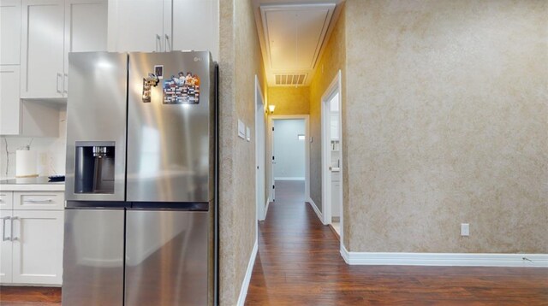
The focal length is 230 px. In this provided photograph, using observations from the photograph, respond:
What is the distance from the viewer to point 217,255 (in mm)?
1570

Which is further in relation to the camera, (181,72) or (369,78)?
(369,78)

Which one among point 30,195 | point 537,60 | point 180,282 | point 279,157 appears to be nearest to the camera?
point 180,282

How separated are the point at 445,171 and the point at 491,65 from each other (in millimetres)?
1270

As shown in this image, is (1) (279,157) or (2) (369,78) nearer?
(2) (369,78)

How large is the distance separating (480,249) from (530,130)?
4.56 feet

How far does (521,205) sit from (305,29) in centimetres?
324

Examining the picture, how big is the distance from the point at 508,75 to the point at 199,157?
3.32 meters

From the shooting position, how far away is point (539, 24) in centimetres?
252

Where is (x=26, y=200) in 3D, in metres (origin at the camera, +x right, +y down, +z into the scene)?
(-2.17, 0.42, 2.04)

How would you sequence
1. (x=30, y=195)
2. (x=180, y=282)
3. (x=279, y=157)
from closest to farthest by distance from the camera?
(x=180, y=282) < (x=30, y=195) < (x=279, y=157)

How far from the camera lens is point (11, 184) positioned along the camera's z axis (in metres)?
2.01

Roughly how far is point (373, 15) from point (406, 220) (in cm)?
227

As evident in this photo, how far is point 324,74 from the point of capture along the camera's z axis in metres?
3.79

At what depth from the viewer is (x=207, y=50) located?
5.52ft

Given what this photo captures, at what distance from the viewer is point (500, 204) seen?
2498 millimetres

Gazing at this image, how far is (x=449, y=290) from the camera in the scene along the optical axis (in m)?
2.06

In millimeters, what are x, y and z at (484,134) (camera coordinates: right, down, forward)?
(2280, -200, 2514)

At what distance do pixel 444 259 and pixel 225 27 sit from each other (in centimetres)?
309

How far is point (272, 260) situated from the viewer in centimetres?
262

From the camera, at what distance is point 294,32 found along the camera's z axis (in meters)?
3.20

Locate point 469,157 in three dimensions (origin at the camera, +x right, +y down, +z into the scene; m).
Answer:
(2.12, 0.05, 2.51)
